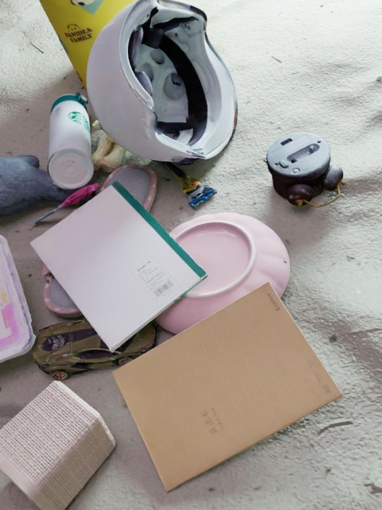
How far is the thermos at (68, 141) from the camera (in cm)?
101.4
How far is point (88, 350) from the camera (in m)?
0.79
